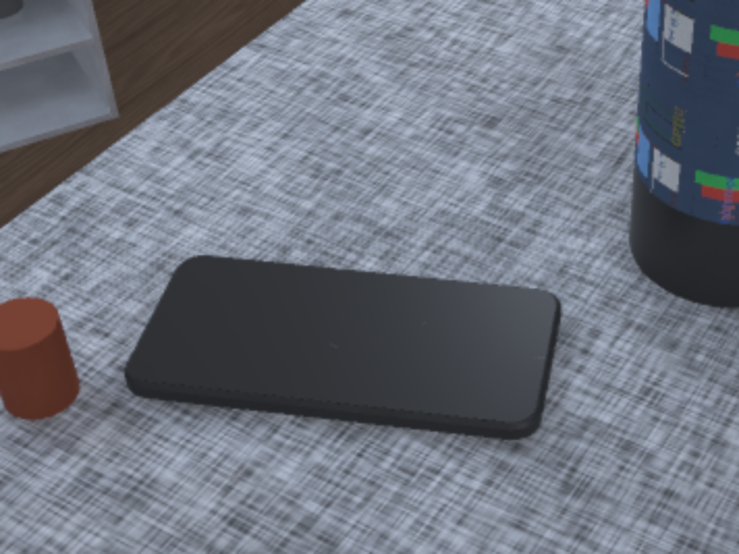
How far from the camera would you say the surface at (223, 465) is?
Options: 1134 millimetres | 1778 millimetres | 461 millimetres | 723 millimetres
461 millimetres
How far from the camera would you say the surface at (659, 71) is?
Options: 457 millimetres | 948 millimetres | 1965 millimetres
457 millimetres
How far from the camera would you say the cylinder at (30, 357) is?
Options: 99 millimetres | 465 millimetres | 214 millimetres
465 millimetres
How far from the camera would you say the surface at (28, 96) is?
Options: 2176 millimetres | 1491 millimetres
2176 millimetres
